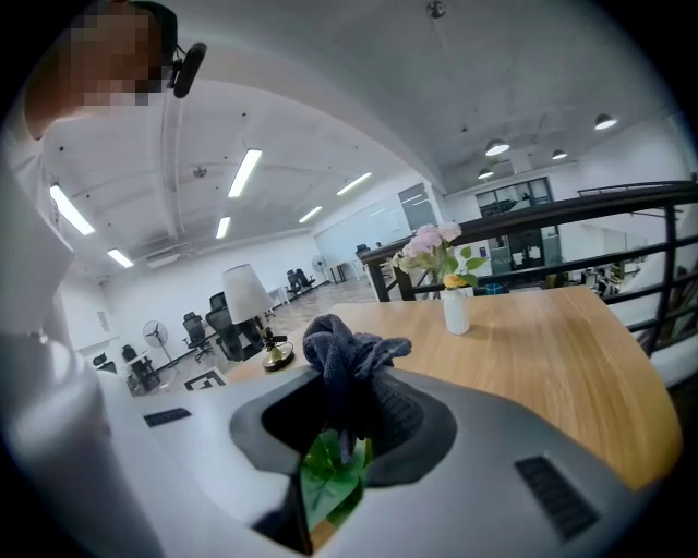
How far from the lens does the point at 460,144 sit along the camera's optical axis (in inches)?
123.28

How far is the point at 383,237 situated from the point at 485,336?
5065 millimetres

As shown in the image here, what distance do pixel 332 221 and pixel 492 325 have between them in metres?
6.10

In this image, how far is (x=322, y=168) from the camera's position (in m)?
3.78

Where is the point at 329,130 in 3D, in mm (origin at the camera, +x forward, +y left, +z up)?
(2560, 380, 3027)

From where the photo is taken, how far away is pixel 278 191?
407.0 cm

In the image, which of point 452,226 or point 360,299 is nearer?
point 452,226

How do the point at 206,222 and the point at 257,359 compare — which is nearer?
the point at 257,359

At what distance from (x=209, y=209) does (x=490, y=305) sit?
531.8 centimetres

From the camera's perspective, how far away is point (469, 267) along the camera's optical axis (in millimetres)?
338

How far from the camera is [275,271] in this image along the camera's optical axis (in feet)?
18.42

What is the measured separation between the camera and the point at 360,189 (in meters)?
4.96

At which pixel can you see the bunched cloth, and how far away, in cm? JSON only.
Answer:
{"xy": [343, 354], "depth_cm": 9.3}

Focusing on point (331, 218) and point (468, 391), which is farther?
point (331, 218)

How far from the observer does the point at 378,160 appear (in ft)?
13.40

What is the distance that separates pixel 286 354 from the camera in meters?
0.55

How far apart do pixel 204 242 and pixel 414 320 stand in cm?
612.4

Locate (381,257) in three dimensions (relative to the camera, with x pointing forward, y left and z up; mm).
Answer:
(779, -154, 123)
